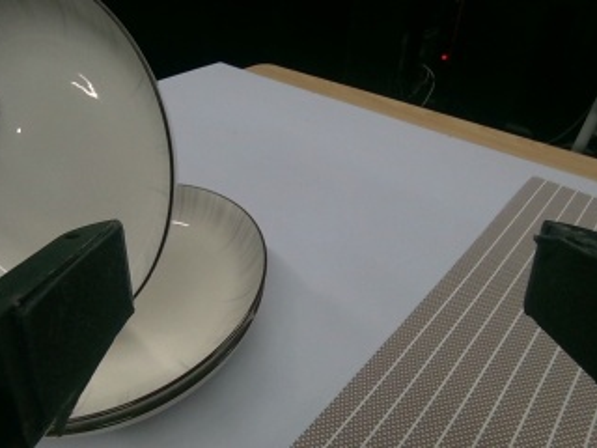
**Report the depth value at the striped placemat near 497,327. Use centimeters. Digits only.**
24.0

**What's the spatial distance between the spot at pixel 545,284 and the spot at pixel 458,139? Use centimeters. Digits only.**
39.1

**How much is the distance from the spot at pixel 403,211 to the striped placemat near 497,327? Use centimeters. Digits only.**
12.3

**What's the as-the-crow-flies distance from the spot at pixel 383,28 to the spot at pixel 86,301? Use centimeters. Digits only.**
157.1

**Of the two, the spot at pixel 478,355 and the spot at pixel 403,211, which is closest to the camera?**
spot at pixel 478,355

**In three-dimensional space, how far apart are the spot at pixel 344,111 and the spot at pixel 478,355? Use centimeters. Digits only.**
35.1

